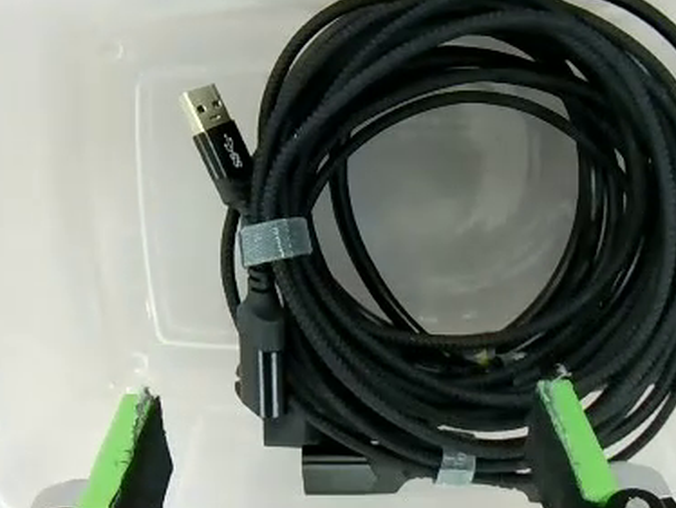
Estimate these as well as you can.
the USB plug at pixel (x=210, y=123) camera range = 208 millimeters
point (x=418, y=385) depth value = 208 millimeters
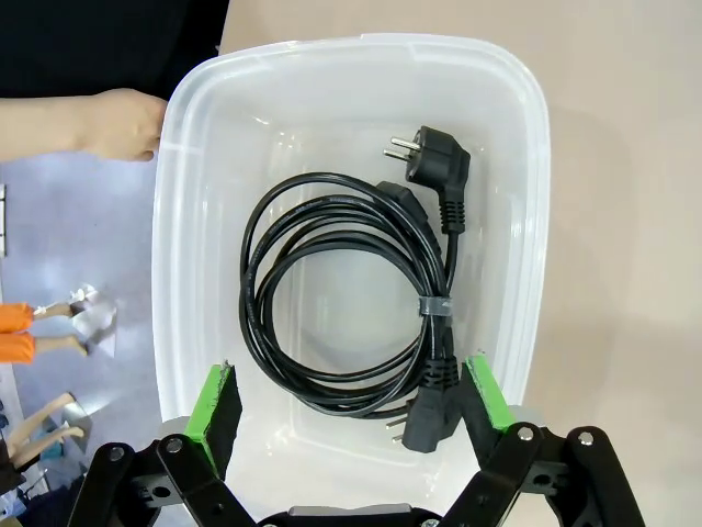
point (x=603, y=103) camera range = 232 millimeters
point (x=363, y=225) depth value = 288 millimeters
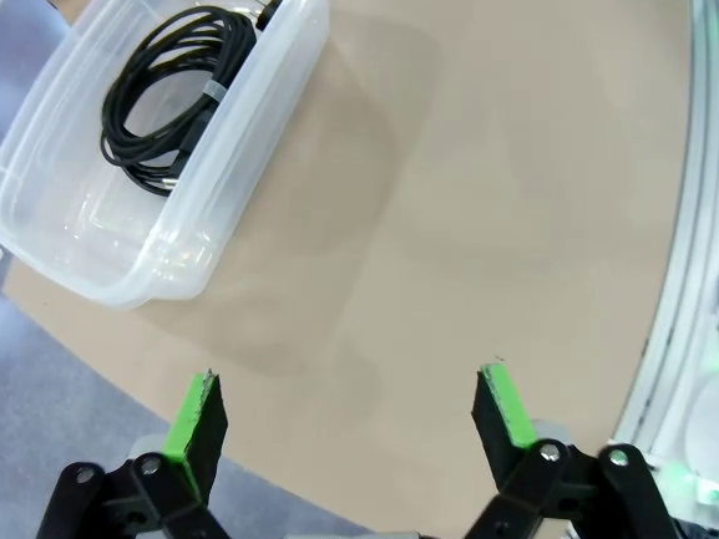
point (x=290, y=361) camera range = 338 millimeters
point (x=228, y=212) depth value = 335 millimeters
